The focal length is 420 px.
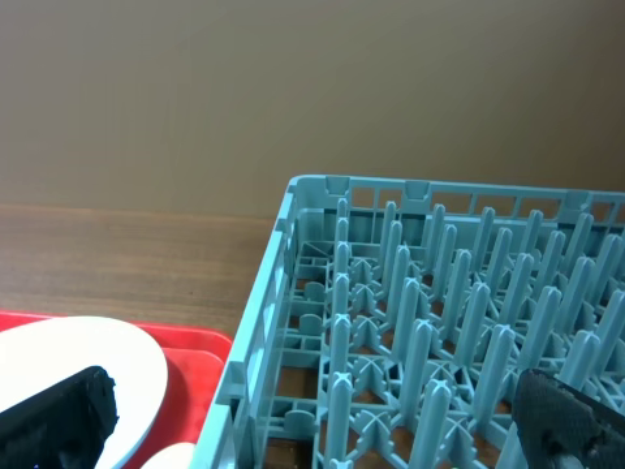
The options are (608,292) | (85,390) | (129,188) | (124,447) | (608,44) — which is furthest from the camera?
(129,188)

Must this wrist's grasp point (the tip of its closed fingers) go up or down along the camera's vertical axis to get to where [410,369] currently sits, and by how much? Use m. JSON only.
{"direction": "down", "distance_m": 0.056}

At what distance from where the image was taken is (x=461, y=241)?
1.606ft

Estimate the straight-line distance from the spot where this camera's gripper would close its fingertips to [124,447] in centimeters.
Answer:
23.6

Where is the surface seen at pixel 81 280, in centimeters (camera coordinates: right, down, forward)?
(-25.8, 5.2, 47.1)

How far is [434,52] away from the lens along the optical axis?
1.741 feet

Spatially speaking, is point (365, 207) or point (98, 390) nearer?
point (98, 390)

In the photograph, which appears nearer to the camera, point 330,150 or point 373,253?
point 373,253

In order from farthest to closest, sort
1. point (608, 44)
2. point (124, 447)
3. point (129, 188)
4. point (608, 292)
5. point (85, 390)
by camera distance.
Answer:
point (129, 188), point (608, 44), point (608, 292), point (124, 447), point (85, 390)

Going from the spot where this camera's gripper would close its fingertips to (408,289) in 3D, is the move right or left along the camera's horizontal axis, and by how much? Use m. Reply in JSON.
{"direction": "right", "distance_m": 0.071}

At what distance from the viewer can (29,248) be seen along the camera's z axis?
0.536 metres

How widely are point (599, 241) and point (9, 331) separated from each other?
613 mm

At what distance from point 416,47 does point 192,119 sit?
1.025 ft

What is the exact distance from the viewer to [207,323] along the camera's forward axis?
1.350ft

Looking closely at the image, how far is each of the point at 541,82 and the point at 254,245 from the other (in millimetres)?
427

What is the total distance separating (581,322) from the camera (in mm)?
402

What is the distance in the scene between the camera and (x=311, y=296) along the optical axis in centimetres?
42.3

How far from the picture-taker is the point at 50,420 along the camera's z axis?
0.072 m

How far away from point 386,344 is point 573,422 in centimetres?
31.6

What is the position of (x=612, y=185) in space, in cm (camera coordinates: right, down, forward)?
(42.4, -6.9, 59.0)

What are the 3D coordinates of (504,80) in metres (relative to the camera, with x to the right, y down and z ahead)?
(0.248, -0.199, 0.540)

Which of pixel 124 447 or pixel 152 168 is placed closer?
pixel 124 447

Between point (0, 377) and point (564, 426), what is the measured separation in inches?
15.44

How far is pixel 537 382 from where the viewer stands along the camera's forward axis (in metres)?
0.087

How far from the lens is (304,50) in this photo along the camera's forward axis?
53.9 cm

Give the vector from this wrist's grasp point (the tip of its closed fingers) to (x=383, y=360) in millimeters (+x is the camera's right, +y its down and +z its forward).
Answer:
(58, 69, 253)

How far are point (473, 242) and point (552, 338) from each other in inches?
5.78
